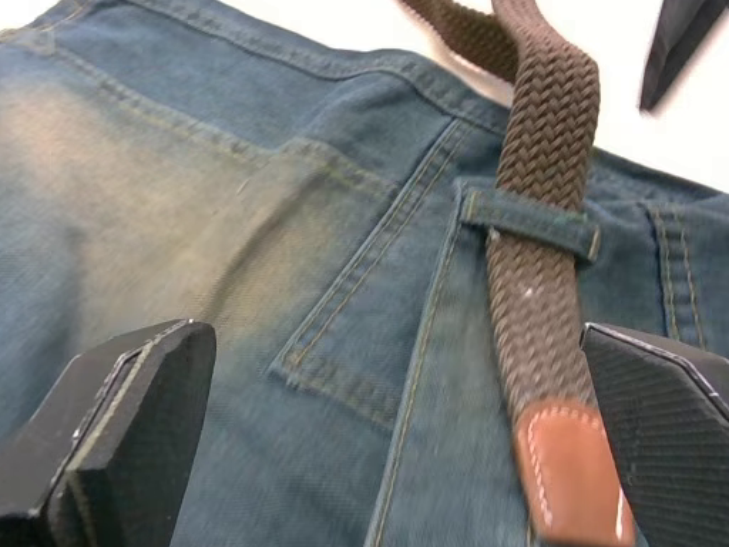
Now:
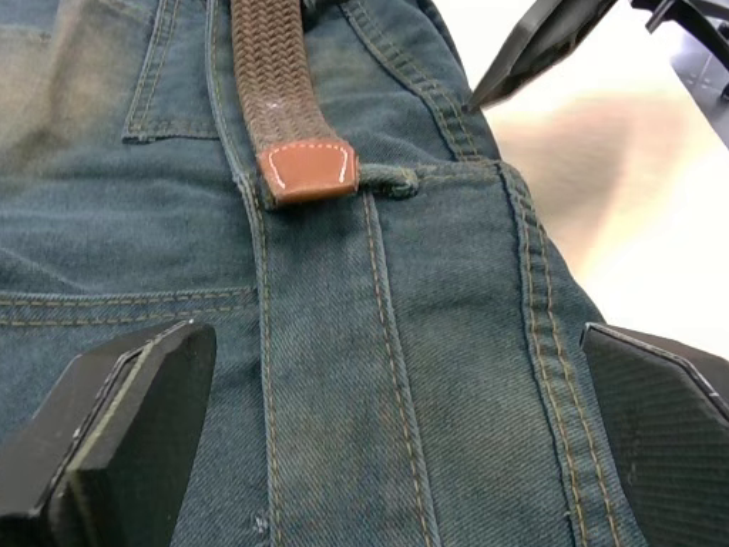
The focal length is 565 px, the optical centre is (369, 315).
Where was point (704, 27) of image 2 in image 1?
out of view
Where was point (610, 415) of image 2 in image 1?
on the gripper
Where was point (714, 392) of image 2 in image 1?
on the gripper
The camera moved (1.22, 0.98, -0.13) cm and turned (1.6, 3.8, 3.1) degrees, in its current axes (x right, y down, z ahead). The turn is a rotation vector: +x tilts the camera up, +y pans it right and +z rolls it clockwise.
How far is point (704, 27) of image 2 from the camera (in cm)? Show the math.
Match in image 1: out of view, so can't triangulate
Estimated depth ≈ 108.4 cm
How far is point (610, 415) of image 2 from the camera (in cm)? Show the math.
Match in image 1: it moves with the camera, so can't triangulate
Estimated depth ≈ 9.4 cm
